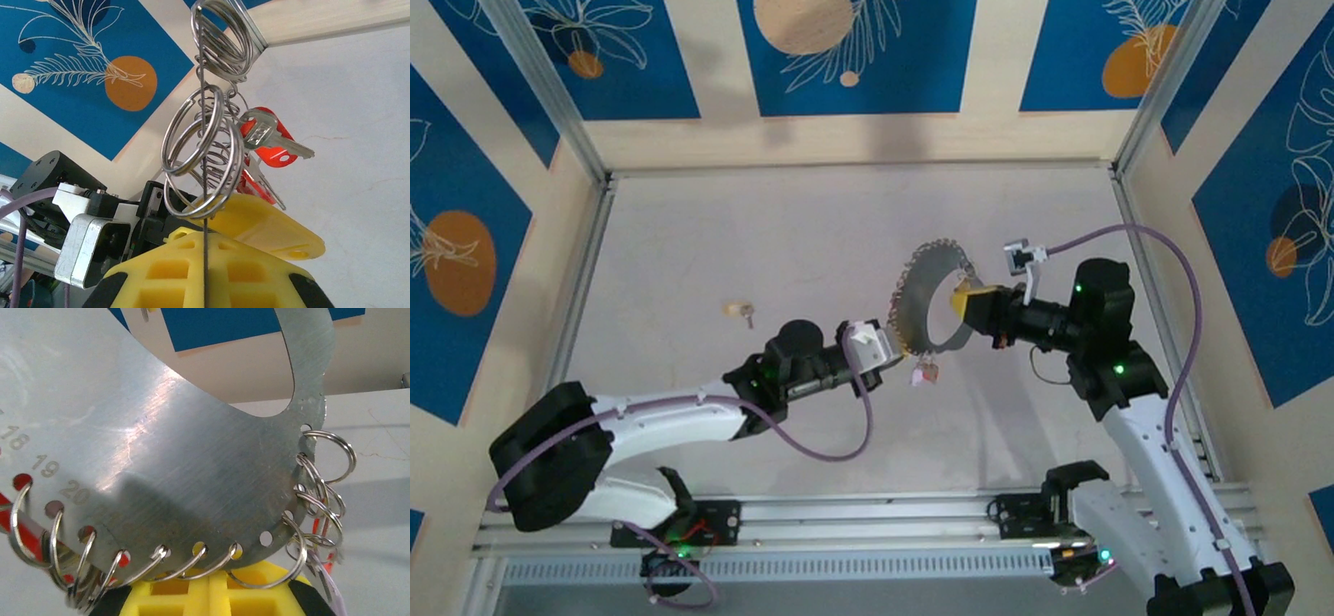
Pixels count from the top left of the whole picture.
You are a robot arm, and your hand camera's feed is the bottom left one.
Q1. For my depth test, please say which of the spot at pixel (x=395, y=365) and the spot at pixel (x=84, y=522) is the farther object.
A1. spot at pixel (x=395, y=365)

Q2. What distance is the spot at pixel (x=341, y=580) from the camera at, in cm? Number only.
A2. 24.9

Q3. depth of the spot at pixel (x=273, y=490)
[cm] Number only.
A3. 7.1

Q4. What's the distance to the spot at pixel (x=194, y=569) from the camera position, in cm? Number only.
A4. 7.0

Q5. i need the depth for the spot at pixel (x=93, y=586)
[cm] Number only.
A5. 6.5

